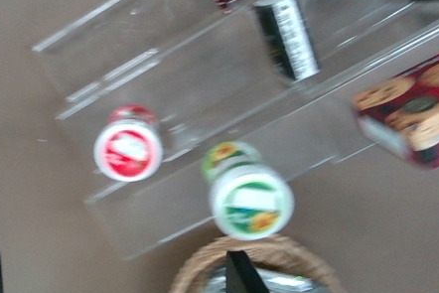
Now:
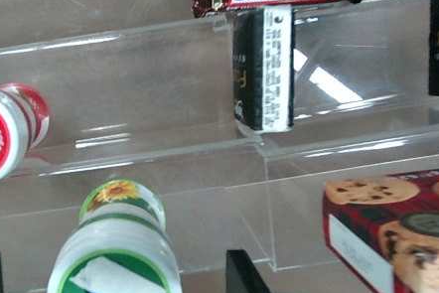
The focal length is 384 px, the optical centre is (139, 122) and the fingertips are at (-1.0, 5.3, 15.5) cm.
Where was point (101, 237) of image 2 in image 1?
[233, 179]
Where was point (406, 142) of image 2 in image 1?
[410, 44]
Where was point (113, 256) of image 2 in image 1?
[244, 186]
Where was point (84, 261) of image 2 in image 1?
[229, 194]
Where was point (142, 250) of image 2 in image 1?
[258, 177]
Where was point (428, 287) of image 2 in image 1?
[418, 143]
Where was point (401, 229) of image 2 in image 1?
[401, 114]
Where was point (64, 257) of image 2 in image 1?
[217, 196]
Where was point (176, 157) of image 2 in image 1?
[248, 117]
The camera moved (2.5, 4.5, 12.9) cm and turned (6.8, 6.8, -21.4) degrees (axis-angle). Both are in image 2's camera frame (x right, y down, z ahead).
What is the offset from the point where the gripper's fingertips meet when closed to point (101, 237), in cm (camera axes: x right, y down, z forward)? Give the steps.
Same point in image 1: (233, 179)
Lens distortion: small
Without the rotation = (233, 179) rotated by (-6.8, -6.8, 21.4) degrees = (153, 247)
Shift in x = 153 - 101 = 52 px
Pixels from centre = 153 - 139 = 14 px
Depth = (focal length × move right - pixels from centre × move ahead) / shift = (384 × 2.5 - 14 × 12.9) / 52 = (960 - 180.6) / 52 = 779.4 / 52 = 15.0 cm
Right of the camera = (x - centre x) × depth / focal length = (101 - 139) × 15.0 / 384 = -1.5 cm
Down from the camera = (y - centre y) × depth / focal length = (237 - 122) × 15.0 / 384 = 4.5 cm
From the fingertips = (right, down, depth) - fingertips = (-1.5, 4.5, 15.0) - (-1.0, 5.3, 15.5) = (-0.5, -0.8, -0.5) cm
If I closed now, would that point be between the fingertips? yes
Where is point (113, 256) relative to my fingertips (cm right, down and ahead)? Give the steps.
Same point in image 1: (244, 186)
Lens distortion: small
Without the rotation = (244, 186) rotated by (-6.8, -6.8, 21.4) degrees = (161, 257)
Shift in x = 161 - 113 = 48 px
Pixels from centre = 161 - 139 = 22 px
Depth = (focal length × move right - pixels from centre × move ahead) / shift = (384 × 2.5 - 22 × 12.9) / 48 = (960 - 283.8) / 48 = 676.2 / 48 = 14.1 cm
Right of the camera = (x - centre x) × depth / focal length = (113 - 139) × 14.1 / 384 = -1.0 cm
Down from the camera = (y - centre y) × depth / focal length = (256 - 122) × 14.1 / 384 = 4.9 cm
From the fingertips = (right, down, depth) - fingertips = (-1.0, 4.9, 14.1) - (-1.0, 5.3, 15.5) = (0.0, -0.4, -1.4) cm
If I closed now, would that point be between the fingertips? yes
